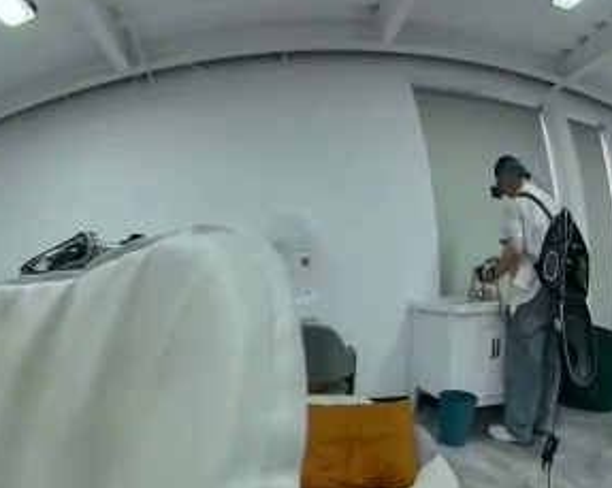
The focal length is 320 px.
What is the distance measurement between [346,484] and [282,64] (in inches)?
108.23

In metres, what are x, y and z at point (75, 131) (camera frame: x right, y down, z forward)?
(-1.726, -1.057, 2.236)

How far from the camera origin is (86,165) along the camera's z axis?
2211mm

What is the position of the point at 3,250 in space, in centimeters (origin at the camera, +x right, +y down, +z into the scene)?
(-245.6, -13.4, 196.2)

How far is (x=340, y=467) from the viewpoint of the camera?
41.26 inches

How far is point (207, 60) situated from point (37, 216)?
1.863 metres

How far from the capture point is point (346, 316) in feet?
7.887

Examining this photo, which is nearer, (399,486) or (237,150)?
(399,486)

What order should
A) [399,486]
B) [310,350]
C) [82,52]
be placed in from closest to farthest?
[399,486] < [310,350] < [82,52]

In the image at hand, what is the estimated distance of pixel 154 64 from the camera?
89.01 inches

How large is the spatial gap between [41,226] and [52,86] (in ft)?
3.937

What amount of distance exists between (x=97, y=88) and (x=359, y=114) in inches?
80.79

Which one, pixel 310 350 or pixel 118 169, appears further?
pixel 118 169

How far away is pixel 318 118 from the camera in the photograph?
2579 millimetres

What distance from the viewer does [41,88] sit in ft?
6.882

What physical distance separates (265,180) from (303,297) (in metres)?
0.879

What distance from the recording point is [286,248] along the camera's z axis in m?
2.168

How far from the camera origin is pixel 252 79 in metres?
2.541

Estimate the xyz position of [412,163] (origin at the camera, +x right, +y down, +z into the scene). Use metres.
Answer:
(0.808, -0.614, 2.673)

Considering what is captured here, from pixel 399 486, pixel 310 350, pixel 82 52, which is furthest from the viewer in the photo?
pixel 82 52

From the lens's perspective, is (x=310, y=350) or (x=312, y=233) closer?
(x=310, y=350)

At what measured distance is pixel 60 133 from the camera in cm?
221.1

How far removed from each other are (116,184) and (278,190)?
3.969ft
